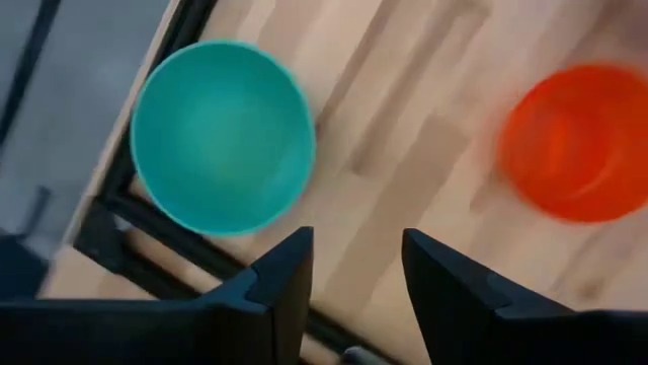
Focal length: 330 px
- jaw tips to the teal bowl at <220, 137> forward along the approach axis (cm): 21.2
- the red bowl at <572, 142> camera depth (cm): 26.8
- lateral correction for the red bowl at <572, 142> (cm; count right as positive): 19.2
